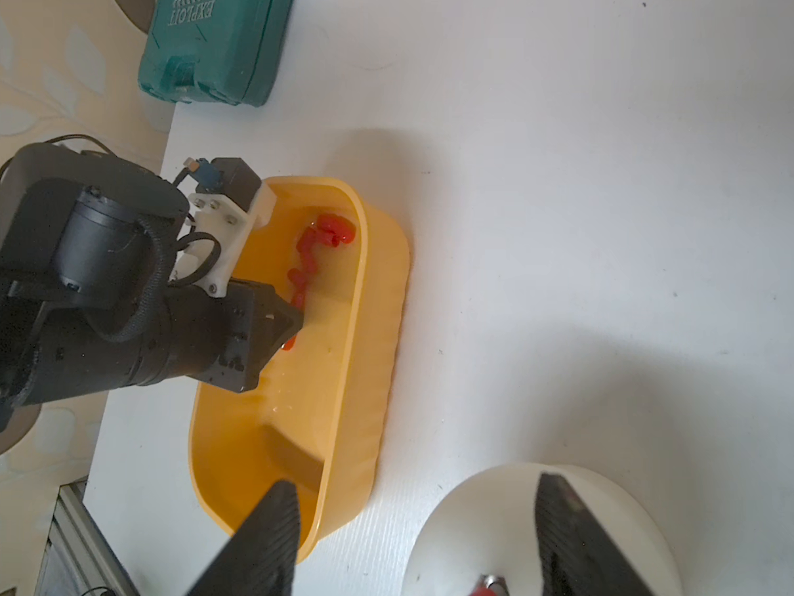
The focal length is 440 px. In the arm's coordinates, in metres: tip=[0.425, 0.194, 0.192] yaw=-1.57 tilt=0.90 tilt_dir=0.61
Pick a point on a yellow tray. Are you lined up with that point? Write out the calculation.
Yellow tray: pixel (301, 429)
Where the gripper would land if lowered straight down: (607, 425)
Error right in the picture ≈ -0.249 m
Error up in the picture ≈ -0.022 m
Picture right, in the arm's axes = (cos(yaw), sin(yaw)) = (cos(-1.57), sin(-1.57)) = (0.001, -1.000)
Picture up, in the arm's axes = (-sin(yaw), cos(yaw)) = (1.000, 0.001)
Move = error right × picture right + error up × picture up = -0.249 × (0.001, -1.000) + (-0.022) × (1.000, 0.001) = (-0.022, 0.249) m
Goal = tip + move = (0.425, 0.194) + (-0.022, 0.249) = (0.403, 0.443) m
Length of the move = √((-0.022)² + 0.249²) = 0.250 m
Lined up (within 0.02 m)? 0.250 ≥ 0.02, so no
